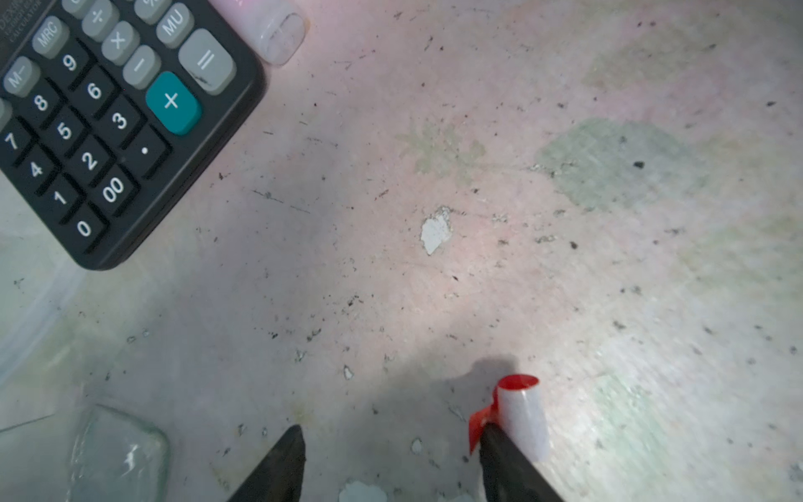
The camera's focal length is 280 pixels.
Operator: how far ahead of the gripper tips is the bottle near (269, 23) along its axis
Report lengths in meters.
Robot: Approximately 0.089 meters.
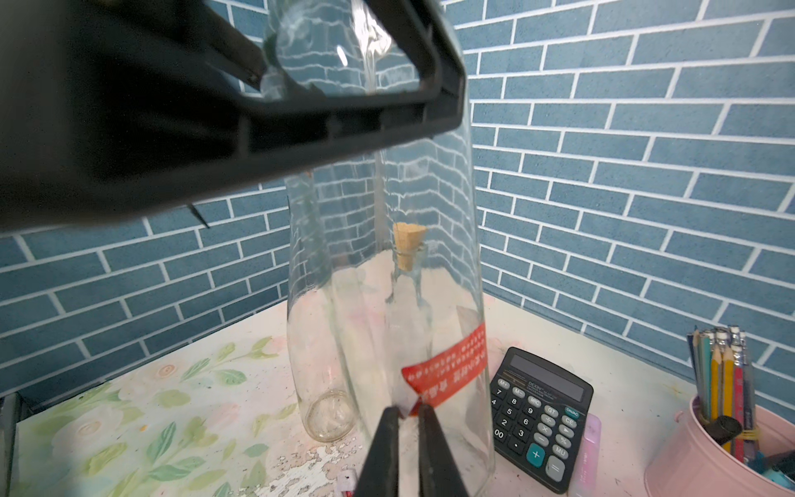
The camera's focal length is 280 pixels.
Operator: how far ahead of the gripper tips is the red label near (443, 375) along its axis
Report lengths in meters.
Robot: Approximately 0.007 meters.
